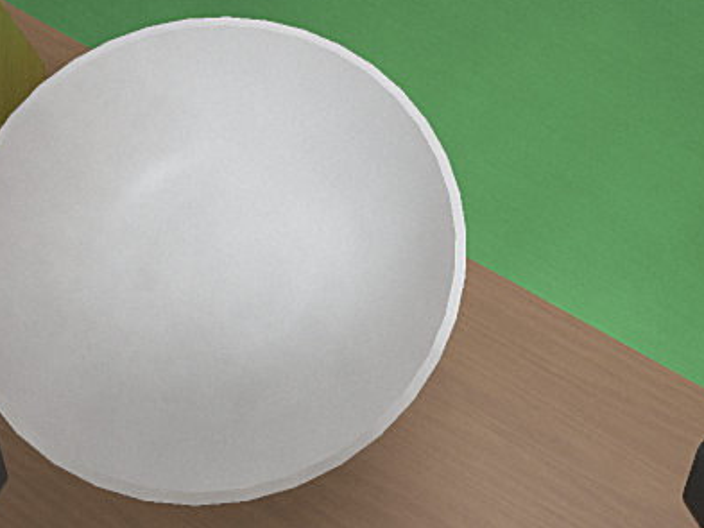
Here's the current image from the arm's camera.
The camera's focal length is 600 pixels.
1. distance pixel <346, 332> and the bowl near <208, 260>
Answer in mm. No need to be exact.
54
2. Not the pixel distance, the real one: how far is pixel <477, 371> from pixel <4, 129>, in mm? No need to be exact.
167
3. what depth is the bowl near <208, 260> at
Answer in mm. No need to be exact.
206
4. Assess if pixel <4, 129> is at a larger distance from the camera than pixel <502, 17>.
Nope.
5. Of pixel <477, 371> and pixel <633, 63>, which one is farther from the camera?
pixel <633, 63>
